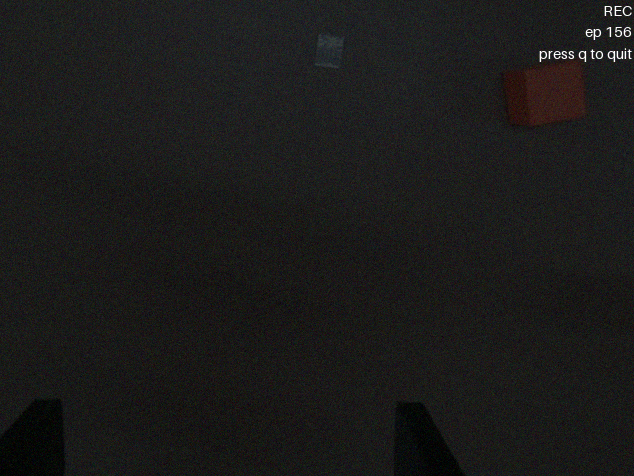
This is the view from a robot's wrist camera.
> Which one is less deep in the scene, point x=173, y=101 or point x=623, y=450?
point x=173, y=101
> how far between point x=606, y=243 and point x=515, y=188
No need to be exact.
4 in
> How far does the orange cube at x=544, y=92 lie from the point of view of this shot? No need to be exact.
20 in
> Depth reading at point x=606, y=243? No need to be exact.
23 in
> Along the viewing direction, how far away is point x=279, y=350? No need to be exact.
23 in
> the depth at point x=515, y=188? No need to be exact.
22 in
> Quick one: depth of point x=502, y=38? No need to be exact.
21 in
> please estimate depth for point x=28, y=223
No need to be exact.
21 in
